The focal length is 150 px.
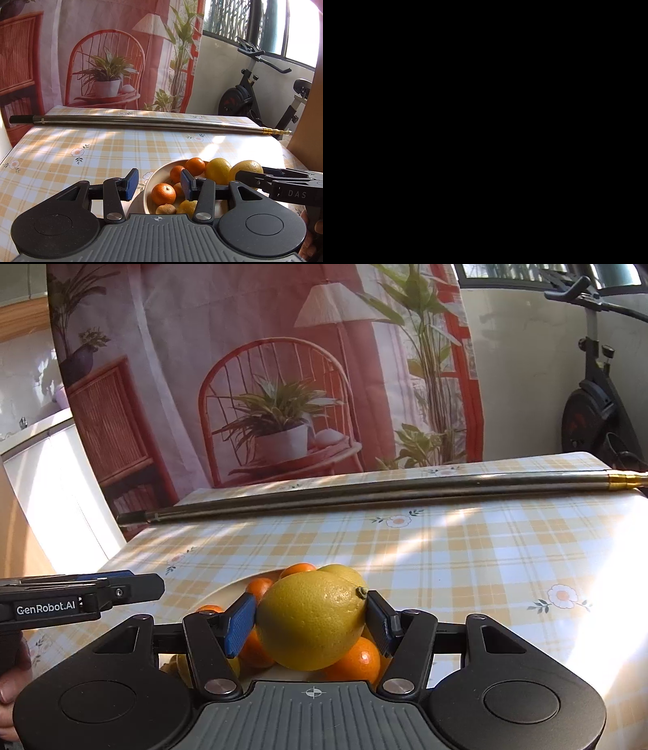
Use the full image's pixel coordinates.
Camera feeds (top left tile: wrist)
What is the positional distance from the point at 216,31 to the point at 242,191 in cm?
181.3

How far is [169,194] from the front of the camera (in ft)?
0.680

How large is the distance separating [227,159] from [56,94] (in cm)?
67.0

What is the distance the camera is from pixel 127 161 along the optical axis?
30.4 cm

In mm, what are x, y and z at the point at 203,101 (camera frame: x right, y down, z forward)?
(495, -381, 1565)

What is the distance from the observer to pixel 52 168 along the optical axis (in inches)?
9.58

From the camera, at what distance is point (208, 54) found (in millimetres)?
1322

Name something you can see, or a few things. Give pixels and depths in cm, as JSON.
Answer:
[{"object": "printed curtain", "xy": [121, 50], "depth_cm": 61.7}, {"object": "table", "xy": [101, 141], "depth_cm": 35.2}, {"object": "bowl", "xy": [148, 187], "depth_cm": 22.6}]

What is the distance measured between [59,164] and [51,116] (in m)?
0.201

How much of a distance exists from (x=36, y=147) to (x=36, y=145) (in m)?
0.015

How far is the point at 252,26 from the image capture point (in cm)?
120.2

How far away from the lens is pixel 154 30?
665 millimetres

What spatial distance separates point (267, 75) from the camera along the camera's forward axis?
109.4 centimetres

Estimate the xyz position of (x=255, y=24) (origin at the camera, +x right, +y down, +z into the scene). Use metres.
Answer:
(1.190, -1.373, 1.161)

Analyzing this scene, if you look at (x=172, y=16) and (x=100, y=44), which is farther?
(x=172, y=16)

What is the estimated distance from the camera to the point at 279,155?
399 millimetres

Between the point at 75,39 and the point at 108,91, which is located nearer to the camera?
the point at 75,39

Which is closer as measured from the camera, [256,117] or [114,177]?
[114,177]
